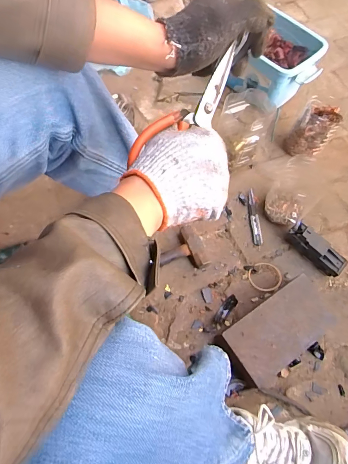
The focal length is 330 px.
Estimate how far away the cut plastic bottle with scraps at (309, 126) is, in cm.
83.8
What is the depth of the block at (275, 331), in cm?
64.5
